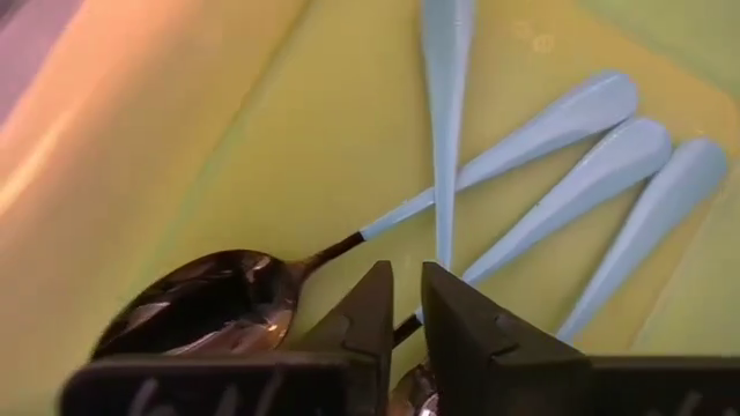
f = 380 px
Given point <451, 276> and point <343, 74>, the farther one from the lens is point <343, 74>.
From where the picture was taken, point <559, 264> is about 134 millimeters away.
The picture puts point <449, 252> at a depth of 131 millimeters.
The distance from the camera to point <310, 291> is 134 millimeters.
Along the camera's viewing axis, point <375, 321> is 68 millimeters out.
Measured from the camera, point <179, 158> is 128 millimeters away.
Measured in 3D, the distance from point <449, 252> to point <451, 276> is 38 millimeters.
